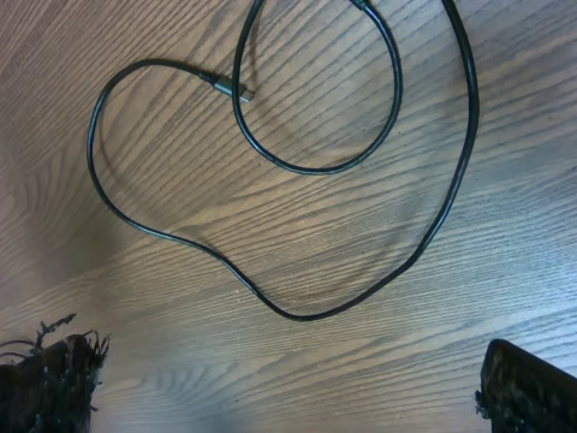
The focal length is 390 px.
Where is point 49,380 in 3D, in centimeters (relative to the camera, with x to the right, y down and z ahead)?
(-4.6, 3.2, 7.6)

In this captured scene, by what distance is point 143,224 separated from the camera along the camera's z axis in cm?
39.2

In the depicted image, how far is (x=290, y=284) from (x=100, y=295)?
0.271 m

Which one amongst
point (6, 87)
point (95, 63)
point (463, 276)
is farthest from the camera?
point (6, 87)

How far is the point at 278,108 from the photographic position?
0.281 metres

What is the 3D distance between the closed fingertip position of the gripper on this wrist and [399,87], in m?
0.197

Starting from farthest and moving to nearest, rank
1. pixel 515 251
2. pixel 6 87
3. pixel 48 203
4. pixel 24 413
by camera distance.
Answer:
pixel 48 203
pixel 6 87
pixel 515 251
pixel 24 413

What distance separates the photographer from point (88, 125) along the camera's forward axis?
0.366 meters

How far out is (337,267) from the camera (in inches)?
12.55

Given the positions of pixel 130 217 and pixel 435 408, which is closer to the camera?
pixel 435 408

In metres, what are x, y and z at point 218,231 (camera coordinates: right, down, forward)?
(-0.064, 0.014, 0.356)

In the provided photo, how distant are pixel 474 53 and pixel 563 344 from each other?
0.209 meters

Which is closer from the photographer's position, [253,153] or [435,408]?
[253,153]

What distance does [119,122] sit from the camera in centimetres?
34.9

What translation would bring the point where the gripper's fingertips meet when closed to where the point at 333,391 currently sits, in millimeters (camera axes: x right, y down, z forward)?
(43, 139, 291)

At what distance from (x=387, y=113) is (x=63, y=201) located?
365 mm

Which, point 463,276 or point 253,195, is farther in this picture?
point 253,195

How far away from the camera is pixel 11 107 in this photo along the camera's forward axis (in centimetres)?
40.1

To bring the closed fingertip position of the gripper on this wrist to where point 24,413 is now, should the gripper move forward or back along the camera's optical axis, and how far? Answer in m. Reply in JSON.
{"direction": "back", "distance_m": 0.025}

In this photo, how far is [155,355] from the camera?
19.28 inches

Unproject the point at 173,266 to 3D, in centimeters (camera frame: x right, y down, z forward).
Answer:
(-11.8, 5.1, 40.2)

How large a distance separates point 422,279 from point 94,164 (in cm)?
32.2

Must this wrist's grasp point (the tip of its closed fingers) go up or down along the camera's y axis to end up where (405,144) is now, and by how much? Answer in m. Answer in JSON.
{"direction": "up", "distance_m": 0.081}

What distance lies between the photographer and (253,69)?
0.276m

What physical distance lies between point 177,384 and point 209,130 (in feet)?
1.139

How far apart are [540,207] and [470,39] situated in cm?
11.0

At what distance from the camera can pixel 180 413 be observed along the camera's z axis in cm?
52.8
